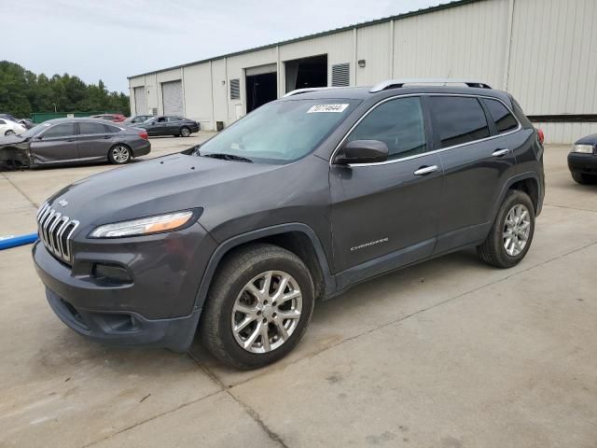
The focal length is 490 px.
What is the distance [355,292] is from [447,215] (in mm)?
1006

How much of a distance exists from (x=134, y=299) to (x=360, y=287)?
7.33 feet

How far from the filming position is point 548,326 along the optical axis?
3537mm

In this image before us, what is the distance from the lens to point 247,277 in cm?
283

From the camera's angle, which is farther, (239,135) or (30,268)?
(30,268)

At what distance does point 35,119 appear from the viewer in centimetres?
5388

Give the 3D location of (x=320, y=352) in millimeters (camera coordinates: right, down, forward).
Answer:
(145, 846, 3213)

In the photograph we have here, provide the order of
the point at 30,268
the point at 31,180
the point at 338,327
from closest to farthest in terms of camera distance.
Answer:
the point at 338,327 → the point at 30,268 → the point at 31,180

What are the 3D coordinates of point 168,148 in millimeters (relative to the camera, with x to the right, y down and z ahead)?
(-5627, -3247, 21062)

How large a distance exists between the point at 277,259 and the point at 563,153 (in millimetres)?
14309

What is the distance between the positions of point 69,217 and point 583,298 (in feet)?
12.9

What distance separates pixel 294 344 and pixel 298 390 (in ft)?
1.29

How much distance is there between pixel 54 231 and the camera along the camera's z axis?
2.94m

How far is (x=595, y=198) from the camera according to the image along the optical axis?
8.12 meters

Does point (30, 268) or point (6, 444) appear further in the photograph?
point (30, 268)

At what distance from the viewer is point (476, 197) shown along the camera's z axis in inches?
165

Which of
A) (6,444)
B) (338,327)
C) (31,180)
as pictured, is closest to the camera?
(6,444)

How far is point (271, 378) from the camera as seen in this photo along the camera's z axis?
293cm

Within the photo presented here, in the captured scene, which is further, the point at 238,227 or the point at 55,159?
the point at 55,159

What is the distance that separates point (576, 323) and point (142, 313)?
9.98 ft

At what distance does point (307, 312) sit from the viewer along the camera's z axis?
124 inches

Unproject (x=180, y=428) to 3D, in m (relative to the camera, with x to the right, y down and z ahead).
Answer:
(-0.60, 1.05, 2.49)

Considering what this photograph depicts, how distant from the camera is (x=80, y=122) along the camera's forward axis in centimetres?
1350
